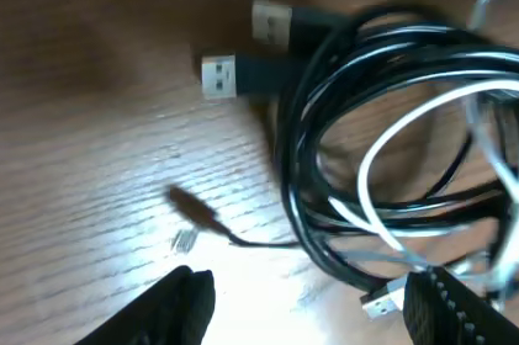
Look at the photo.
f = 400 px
Direction to move the gripper sideways, toward the small plug at pixel [382, 298]: right.
For the small plug at pixel [382, 298] versus the black coil at pixel [321, 111] in the camera frame, the vertical direction is down.
